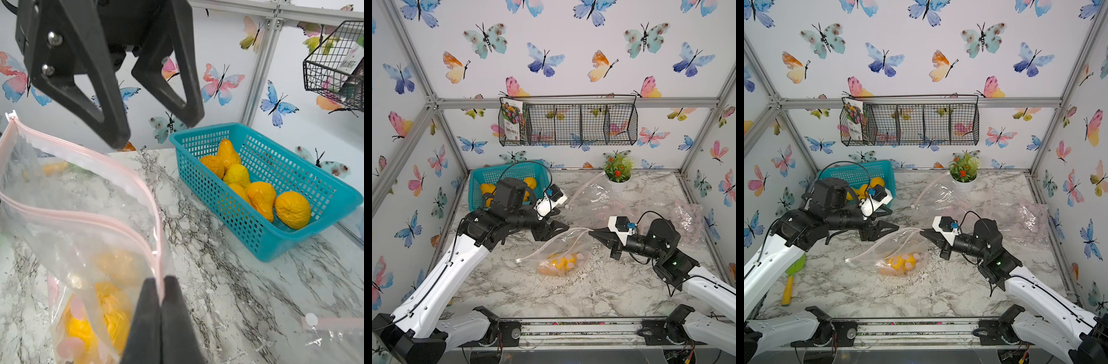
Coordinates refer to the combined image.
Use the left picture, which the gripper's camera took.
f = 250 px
Right now, the teal basket @ [295, 234] is 366 mm from the gripper tips.
